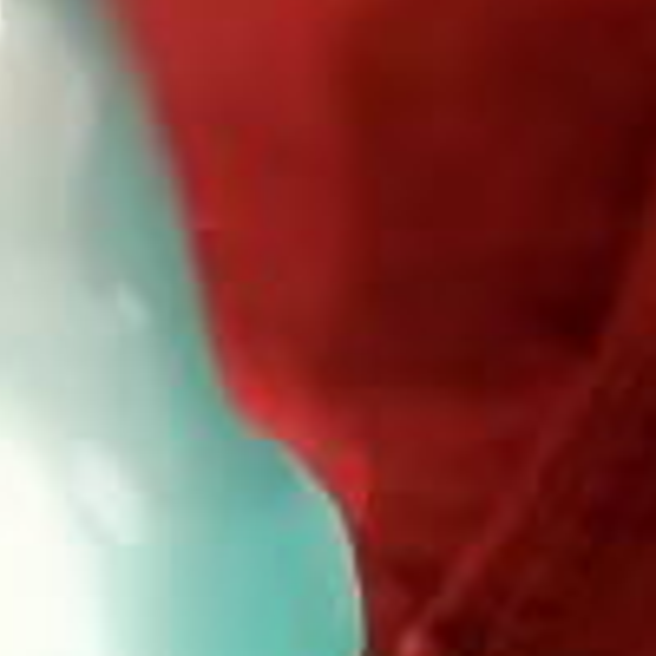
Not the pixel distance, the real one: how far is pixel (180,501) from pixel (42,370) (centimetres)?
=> roughly 3.1 cm
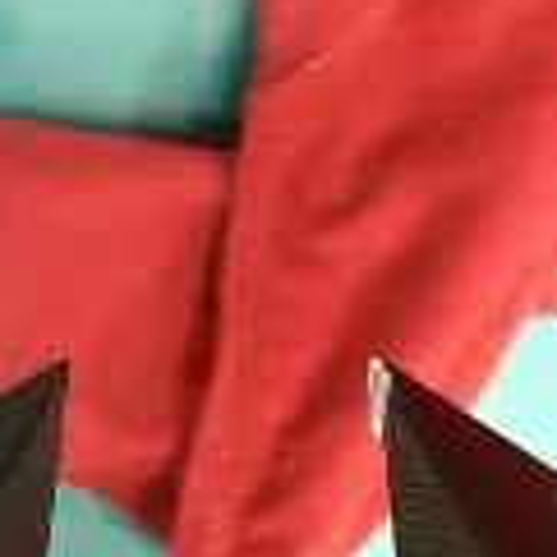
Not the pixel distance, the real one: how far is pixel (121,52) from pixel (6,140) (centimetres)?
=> roughly 3.2 cm
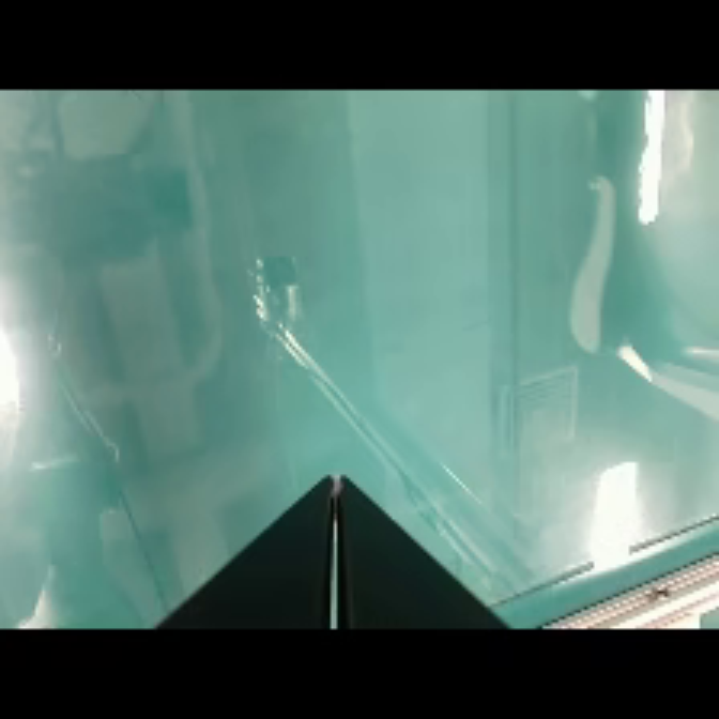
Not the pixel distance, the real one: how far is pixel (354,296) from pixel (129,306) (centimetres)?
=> roughly 8.5 cm
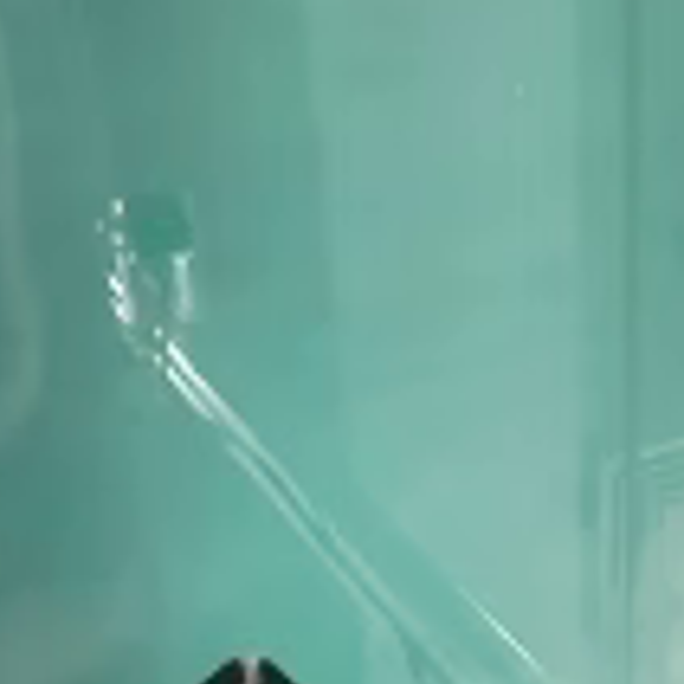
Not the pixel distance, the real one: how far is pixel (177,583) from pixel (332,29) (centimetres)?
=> roughly 11.5 cm
